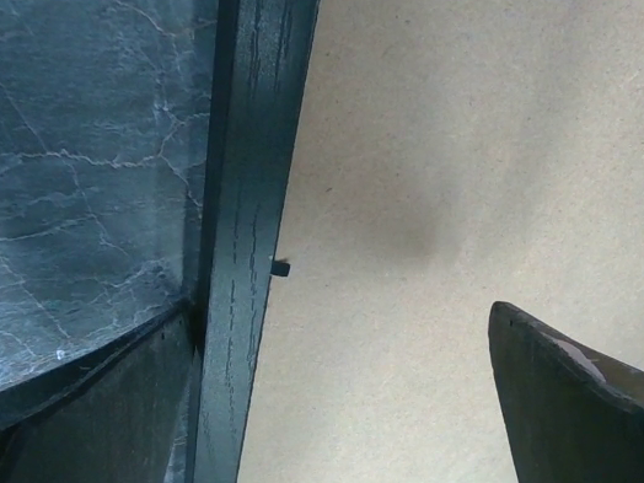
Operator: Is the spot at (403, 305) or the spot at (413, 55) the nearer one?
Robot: the spot at (413, 55)
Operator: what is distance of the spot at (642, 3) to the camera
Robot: 136 millimetres
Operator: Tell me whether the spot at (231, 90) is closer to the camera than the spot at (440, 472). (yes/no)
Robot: yes
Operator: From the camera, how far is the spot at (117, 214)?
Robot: 125 millimetres
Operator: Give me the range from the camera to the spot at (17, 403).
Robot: 82 millimetres
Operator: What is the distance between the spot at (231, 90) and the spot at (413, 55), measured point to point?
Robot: 43 millimetres
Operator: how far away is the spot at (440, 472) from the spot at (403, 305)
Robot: 126 millimetres
